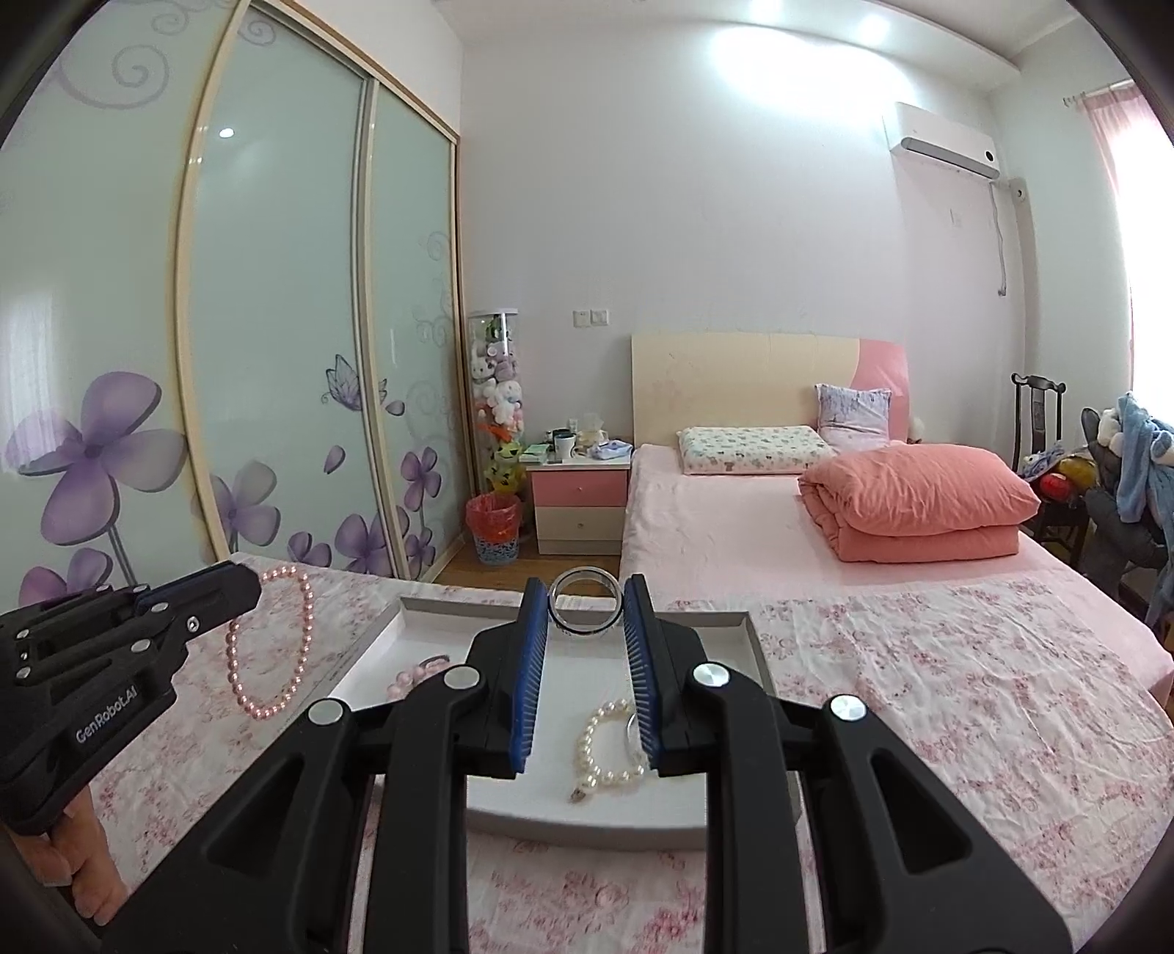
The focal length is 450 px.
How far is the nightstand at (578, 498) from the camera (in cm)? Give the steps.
True size ≈ 47.0 cm
Opposite edges: (578, 456), (578, 553)
Size in the image = 553 − 456 = 97 px
Distance from the camera = focal length × true size / size in the image = 450 × 47.0 / 97 = 218.0 cm
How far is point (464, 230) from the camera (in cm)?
213.9
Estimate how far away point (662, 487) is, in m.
1.704
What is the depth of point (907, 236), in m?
1.782
